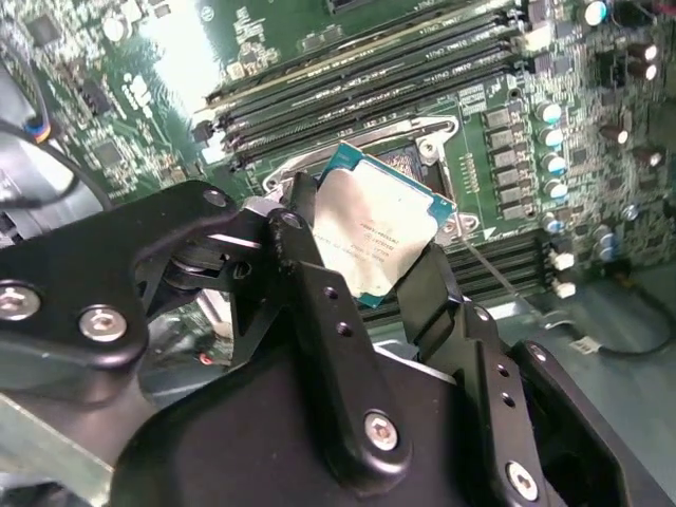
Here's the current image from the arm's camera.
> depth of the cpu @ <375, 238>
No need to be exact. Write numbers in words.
six inches
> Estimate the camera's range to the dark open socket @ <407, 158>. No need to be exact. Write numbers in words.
eight inches
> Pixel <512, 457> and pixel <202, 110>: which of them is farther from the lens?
pixel <202, 110>
